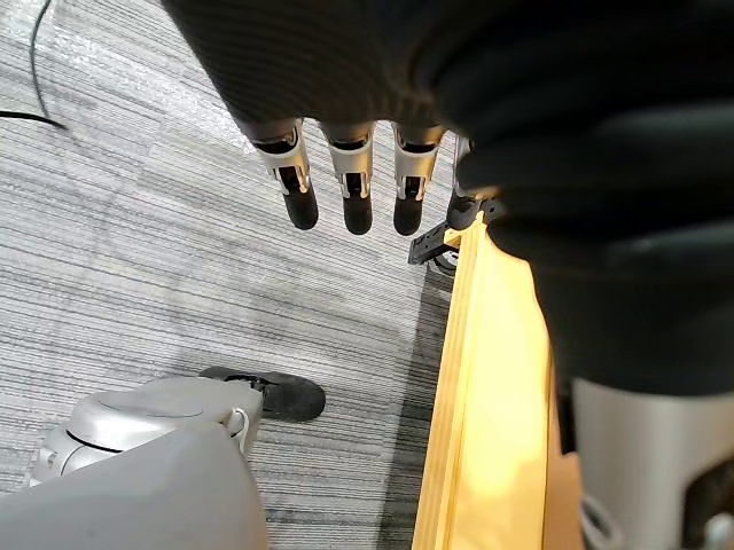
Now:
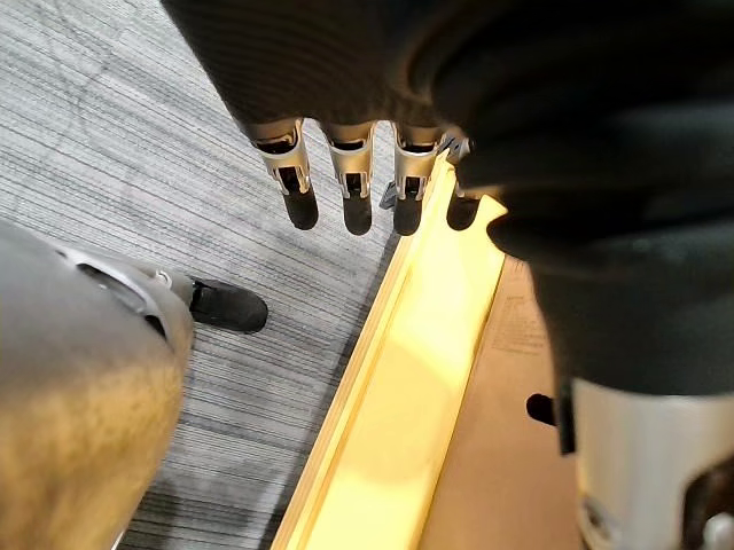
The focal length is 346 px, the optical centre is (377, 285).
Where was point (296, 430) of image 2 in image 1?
[372, 503]
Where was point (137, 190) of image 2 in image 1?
[188, 296]
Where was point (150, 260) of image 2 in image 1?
[212, 361]
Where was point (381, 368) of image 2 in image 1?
[465, 434]
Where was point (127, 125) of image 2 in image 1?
[170, 235]
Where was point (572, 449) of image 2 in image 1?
on the gripper
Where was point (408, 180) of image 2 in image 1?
on the gripper
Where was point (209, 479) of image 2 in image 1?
out of view
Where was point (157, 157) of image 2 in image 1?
[203, 260]
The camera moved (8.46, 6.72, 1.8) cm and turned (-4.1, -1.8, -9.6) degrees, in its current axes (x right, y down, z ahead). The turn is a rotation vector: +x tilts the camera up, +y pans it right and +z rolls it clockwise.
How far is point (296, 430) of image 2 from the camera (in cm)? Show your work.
Match in image 1: (372, 503)
Lens distortion: small
Without the rotation = (372, 503) rotated by (4.1, 1.8, 9.6) degrees = (350, 467)
Shift in x = 350 - 296 = 54 px
Pixels from centre = 350 - 377 = -27 px
Depth = (focal length × move right - pixels from centre × move ahead) / shift = (346 × 8.46 - (-27) × 1.8) / 54 = (2927.16 - (-48.6)) / 54 = 2975.76 / 54 = 55.1 cm
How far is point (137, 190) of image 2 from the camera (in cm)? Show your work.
Match in image 1: (188, 296)
Lens distortion: small
Without the rotation = (188, 296) rotated by (4.1, 1.8, 9.6) degrees = (204, 241)
Shift in x = 204 - 137 = 67 px
Pixels from centre = 204 - 377 = -173 px
Depth = (focal length × move right - pixels from centre × move ahead) / shift = (346 × 8.46 - (-173) × 1.8) / 67 = (2927.16 - (-311.4)) / 67 = 3238.56 / 67 = 48.3 cm
